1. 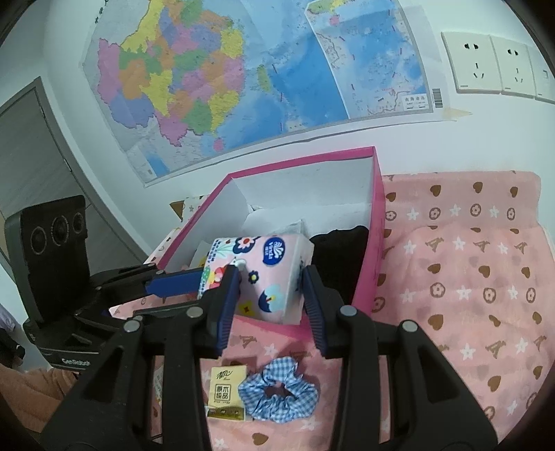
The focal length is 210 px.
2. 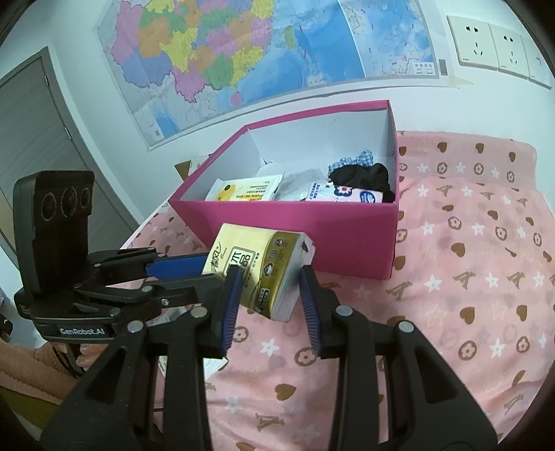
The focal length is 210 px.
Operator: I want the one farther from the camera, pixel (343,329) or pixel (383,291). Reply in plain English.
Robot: Pixel (383,291) lies farther out.
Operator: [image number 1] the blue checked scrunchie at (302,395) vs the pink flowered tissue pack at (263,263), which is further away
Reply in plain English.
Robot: The farther one is the blue checked scrunchie.
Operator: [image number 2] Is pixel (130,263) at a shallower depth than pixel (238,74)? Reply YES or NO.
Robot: YES.
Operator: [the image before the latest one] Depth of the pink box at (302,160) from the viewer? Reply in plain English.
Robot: Looks like 33.1 cm.
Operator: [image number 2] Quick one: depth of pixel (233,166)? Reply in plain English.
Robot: 40.2 cm or so.
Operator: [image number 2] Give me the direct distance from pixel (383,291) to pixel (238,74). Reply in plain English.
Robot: Somewhere around 45.3 cm.
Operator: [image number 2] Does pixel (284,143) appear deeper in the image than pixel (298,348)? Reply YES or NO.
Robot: YES.
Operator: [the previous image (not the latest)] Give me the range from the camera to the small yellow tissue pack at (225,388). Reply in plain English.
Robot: Depth: 18.3 cm.
